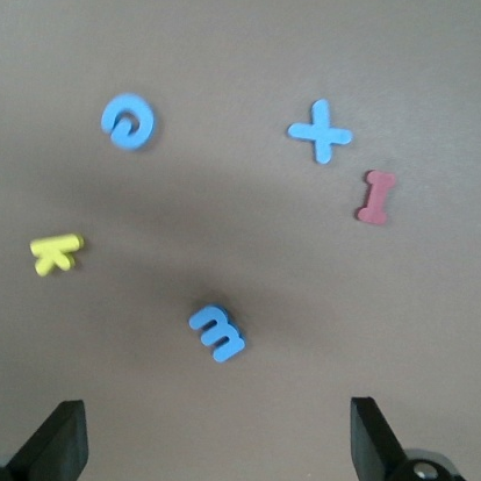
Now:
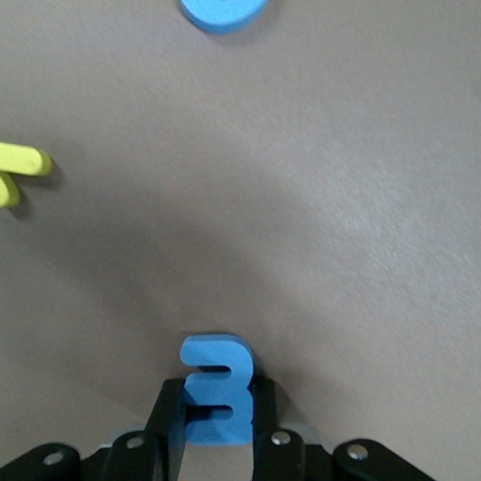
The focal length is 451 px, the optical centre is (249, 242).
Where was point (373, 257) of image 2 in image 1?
[254, 231]
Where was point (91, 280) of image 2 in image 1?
[123, 288]
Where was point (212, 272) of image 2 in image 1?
[178, 265]
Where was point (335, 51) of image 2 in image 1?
[197, 136]
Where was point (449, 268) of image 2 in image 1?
[294, 224]
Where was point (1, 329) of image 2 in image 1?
[91, 325]
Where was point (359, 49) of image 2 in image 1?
[209, 131]
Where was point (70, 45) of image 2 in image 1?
[71, 180]
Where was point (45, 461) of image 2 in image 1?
on the gripper
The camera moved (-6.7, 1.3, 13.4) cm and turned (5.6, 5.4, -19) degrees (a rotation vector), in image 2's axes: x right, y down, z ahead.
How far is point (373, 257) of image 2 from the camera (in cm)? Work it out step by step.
Match in image 1: (254, 231)
Lens distortion: small
With the camera's turn undone = (254, 231) rotated by (-5.6, -5.4, 19) degrees = (208, 270)
Shift in x = 208 - 373 = -165 px
Pixels from centre = 208 - 249 = -41 px
Depth = (focal length * move right - pixels from centre * move ahead) / shift = (451 * (-6.7) - (-41) * 13.4) / (-165) = (-3021.7 - (-549.4)) / (-165) = -2472.3 / (-165) = 15.0 cm
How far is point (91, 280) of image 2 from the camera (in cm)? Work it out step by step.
Match in image 1: (123, 288)
Lens distortion: small
With the camera's turn undone = (123, 288) rotated by (-5.6, -5.4, 19) degrees = (59, 282)
Shift in x = 59 - 91 = -32 px
Pixels from centre = 59 - 249 = -190 px
Depth = (focal length * move right - pixels from centre * move ahead) / shift = (451 * (-6.7) - (-190) * 13.4) / (-32) = (-3021.7 - (-2546)) / (-32) = -475.7 / (-32) = 14.9 cm
